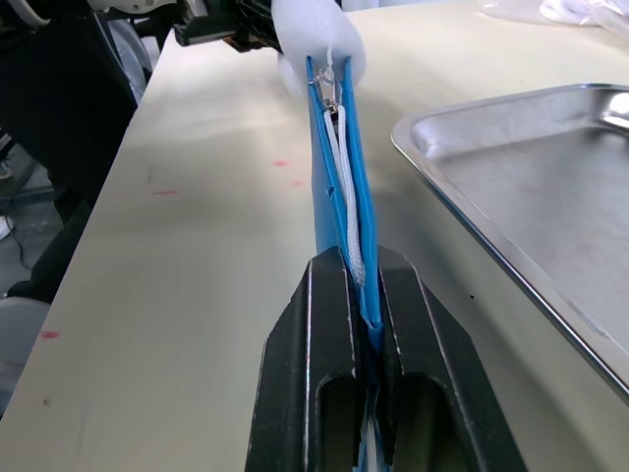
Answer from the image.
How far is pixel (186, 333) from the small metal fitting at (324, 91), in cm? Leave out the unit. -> 11.5
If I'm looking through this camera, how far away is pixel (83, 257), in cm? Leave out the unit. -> 21.2
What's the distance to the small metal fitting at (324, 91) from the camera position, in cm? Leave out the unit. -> 12.4
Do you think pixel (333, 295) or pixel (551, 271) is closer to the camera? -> pixel (333, 295)
